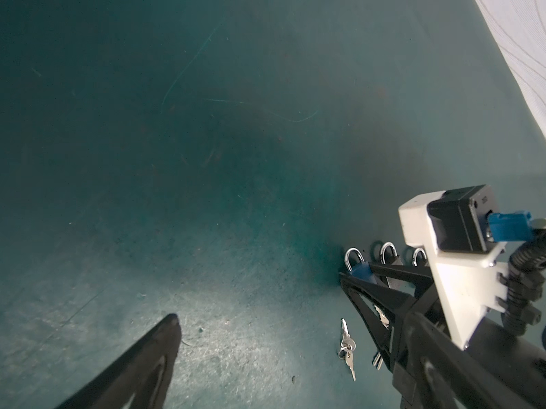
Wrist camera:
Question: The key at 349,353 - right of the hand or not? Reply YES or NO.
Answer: YES

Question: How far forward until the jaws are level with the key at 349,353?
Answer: Roughly 8.7 cm.

